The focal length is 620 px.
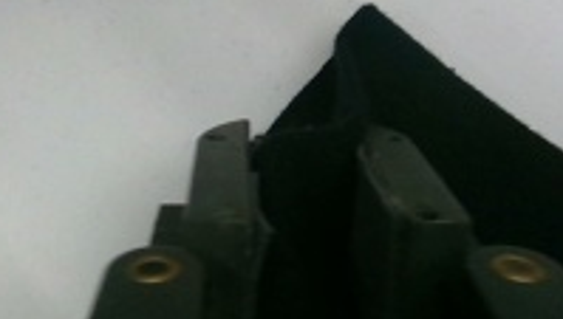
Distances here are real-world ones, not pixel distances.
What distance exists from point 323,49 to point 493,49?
3.7 centimetres

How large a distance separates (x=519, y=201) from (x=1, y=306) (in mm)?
87

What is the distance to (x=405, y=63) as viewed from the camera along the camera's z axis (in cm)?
10.8

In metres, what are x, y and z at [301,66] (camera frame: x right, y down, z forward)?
(0.004, -0.018, 0.120)

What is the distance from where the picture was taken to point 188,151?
4.55 inches

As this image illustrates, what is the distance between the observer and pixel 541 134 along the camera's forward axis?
0.113m

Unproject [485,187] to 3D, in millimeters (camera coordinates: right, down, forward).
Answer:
(32, 4, 99)

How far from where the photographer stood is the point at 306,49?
0.122m

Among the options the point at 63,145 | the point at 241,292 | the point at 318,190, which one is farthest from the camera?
the point at 63,145

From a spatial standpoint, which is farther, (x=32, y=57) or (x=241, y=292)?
(x=32, y=57)

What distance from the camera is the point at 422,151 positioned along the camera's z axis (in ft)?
0.329

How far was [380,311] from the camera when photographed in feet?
0.258

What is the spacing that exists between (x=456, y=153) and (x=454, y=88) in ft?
0.041

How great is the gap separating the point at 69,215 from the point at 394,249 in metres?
0.062

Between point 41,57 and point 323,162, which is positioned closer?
point 323,162

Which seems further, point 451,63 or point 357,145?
point 451,63

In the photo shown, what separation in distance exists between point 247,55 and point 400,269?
63 millimetres

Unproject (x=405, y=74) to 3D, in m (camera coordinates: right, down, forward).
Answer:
(0.021, -0.015, 0.106)

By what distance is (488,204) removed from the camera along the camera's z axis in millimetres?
98

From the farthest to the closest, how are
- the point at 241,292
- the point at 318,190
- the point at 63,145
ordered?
the point at 63,145 > the point at 318,190 > the point at 241,292

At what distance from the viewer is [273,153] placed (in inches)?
3.71

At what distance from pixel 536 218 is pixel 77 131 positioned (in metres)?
0.081

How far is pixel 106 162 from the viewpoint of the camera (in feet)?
0.372
